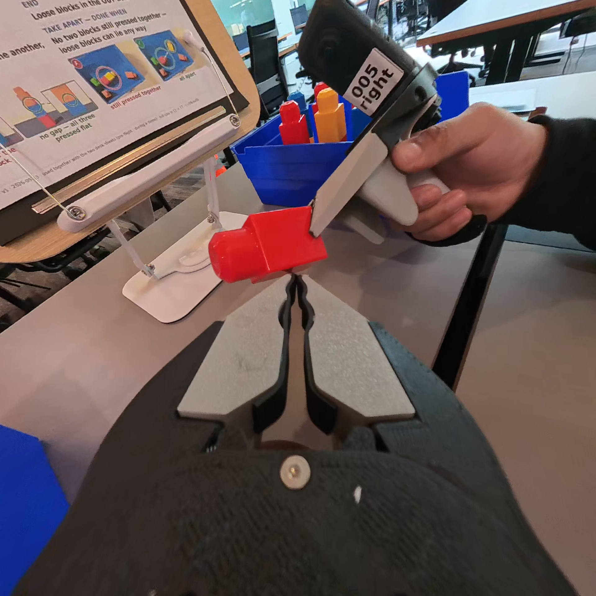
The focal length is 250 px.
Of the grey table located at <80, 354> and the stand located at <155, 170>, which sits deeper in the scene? The grey table
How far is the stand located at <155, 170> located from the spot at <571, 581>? About 39.2 cm
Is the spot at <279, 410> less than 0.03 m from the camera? No
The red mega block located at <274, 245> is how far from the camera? About 12.7 cm
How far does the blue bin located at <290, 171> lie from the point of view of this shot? About 36.5 cm
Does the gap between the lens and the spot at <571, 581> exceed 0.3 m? No
